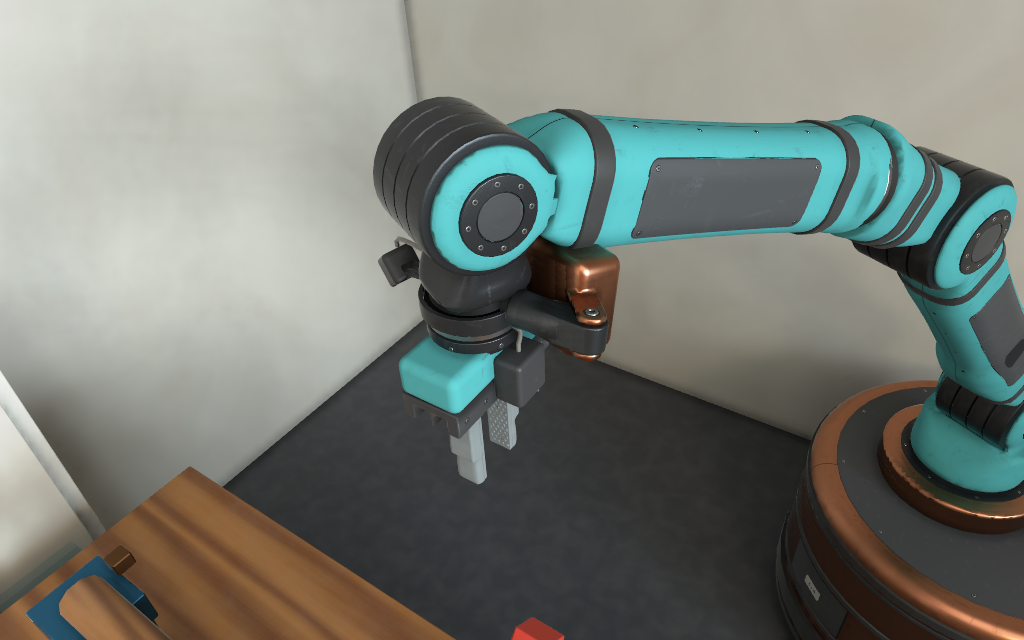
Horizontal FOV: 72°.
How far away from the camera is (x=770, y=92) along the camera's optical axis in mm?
1474

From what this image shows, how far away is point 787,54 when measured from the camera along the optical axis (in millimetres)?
1416

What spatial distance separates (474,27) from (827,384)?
50.53 inches

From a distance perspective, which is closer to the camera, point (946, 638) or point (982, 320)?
point (982, 320)

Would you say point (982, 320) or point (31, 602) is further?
point (982, 320)

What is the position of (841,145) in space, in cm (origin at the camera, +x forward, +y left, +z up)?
(53.2, -25.0, 13.2)

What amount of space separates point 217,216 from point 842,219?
1.407 metres

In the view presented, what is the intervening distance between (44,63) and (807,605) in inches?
67.03

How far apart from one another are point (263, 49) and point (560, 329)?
1.434 metres

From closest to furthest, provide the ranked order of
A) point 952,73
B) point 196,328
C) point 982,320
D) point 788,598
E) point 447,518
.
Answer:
point 982,320, point 952,73, point 788,598, point 196,328, point 447,518

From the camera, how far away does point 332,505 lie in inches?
71.18

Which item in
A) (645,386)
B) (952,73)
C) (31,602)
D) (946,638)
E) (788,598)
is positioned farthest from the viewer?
(645,386)

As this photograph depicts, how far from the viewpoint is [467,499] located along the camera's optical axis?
180.3cm

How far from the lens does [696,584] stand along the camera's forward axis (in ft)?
5.200

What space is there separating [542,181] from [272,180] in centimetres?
147.1

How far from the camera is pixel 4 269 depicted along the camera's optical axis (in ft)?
4.144

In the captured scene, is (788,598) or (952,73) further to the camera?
(788,598)

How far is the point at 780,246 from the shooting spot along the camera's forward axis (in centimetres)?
165.0

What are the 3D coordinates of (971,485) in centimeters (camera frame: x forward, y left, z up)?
(115.0, -75.4, -27.2)

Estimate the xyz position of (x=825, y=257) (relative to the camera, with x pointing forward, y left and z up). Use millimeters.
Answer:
(1602, -717, 143)

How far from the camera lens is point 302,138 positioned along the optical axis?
1.737m

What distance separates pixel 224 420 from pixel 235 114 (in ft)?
2.524

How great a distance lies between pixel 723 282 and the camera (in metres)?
1.792
